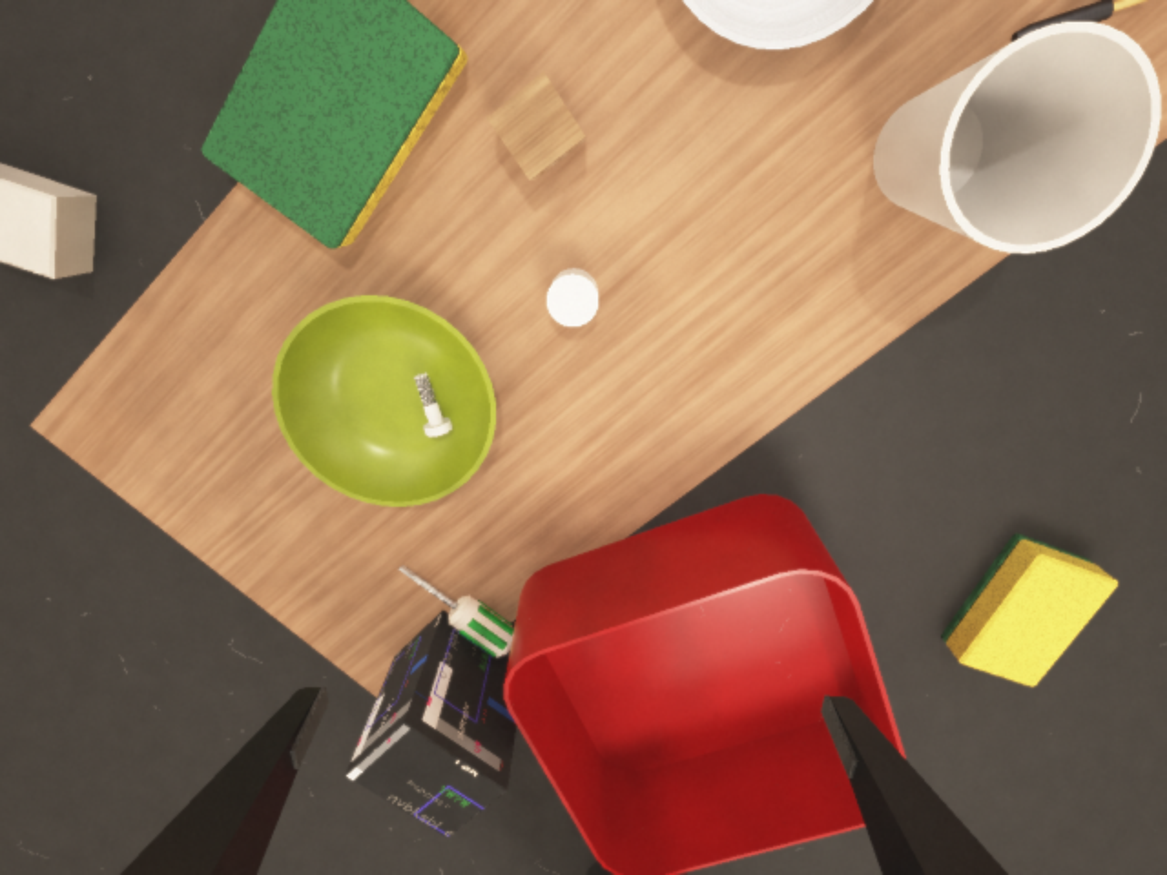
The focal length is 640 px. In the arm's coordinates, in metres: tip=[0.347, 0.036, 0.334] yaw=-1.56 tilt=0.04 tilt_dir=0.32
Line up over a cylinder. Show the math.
Cylinder: at (573, 298)
Where the gripper would land: (588, 353)
Gap right in the picture ≈ -0.009 m
Gap up in the picture ≈ 0.035 m
Picture right, in the arm's axes = (cos(yaw), sin(yaw)) = (cos(-1.56), sin(-1.56)) = (0.011, -1.000)
Picture up, in the arm's axes = (-sin(yaw), cos(yaw)) = (1.000, 0.011)
Move = gap right × picture right + gap up × picture up = -0.009 × (0.011, -1.000) + 0.035 × (1.000, 0.011) = (0.035, 0.009) m
Target = tip + move = (0.347, 0.036) + (0.035, 0.009) = (0.382, 0.045) m
Length of the move = √(0.035² + 0.009²) = 0.036 m
Lined up to begin with (within 0.02 m)? 0.036 ≥ 0.02, so no
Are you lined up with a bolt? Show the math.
Bolt: at (431, 409)
Where the gripper would land: (588, 353)
Gap right in the picture ≈ -0.085 m
Gap up in the picture ≈ -0.029 m
Picture right, in the arm's axes = (cos(yaw), sin(yaw)) = (cos(-1.56), sin(-1.56)) = (0.011, -1.000)
Picture up, in the arm's axes = (-sin(yaw), cos(yaw)) = (1.000, 0.011)
Move = gap right × picture right + gap up × picture up = -0.085 × (0.011, -1.000) + (-0.029) × (1.000, 0.011) = (-0.030, 0.085) m
Target = tip + move = (0.347, 0.036) + (-0.030, 0.085) = (0.317, 0.121) m
Length of the move = √((-0.030)² + 0.085²) = 0.090 m
Lined up (within 0.02 m)? 0.090 ≥ 0.02, so no
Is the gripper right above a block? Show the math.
Block: at (537, 126)
Where the gripper would land: (588, 353)
Gap right in the picture ≈ -0.026 m
Gap up in the picture ≈ 0.111 m
Picture right, in the arm's axes = (cos(yaw), sin(yaw)) = (cos(-1.56), sin(-1.56)) = (0.011, -1.000)
Picture up, in the arm's axes = (-sin(yaw), cos(yaw)) = (1.000, 0.011)
Move = gap right × picture right + gap up × picture up = -0.026 × (0.011, -1.000) + 0.111 × (1.000, 0.011) = (0.111, 0.027) m
Target = tip + move = (0.347, 0.036) + (0.111, 0.027) = (0.458, 0.063) m
Length of the move = √(0.111² + 0.027²) = 0.114 m
Lined up (within 0.02 m)? 0.114 ≥ 0.02, so no
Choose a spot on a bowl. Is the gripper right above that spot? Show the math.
Bowl: at (378, 401)
Where the gripper would land: (588, 353)
Gap right in the picture ≈ -0.119 m
Gap up in the picture ≈ -0.030 m
Picture right, in the arm's axes = (cos(yaw), sin(yaw)) = (cos(-1.56), sin(-1.56)) = (0.011, -1.000)
Picture up, in the arm's axes = (-sin(yaw), cos(yaw)) = (1.000, 0.011)
Move = gap right × picture right + gap up × picture up = -0.119 × (0.011, -1.000) + (-0.030) × (1.000, 0.011) = (-0.031, 0.119) m
Target = tip + move = (0.347, 0.036) + (-0.031, 0.119) = (0.316, 0.155) m
Length of the move = √((-0.031)² + 0.119²) = 0.123 m
Lined up (within 0.02 m)? 0.123 ≥ 0.02, so no
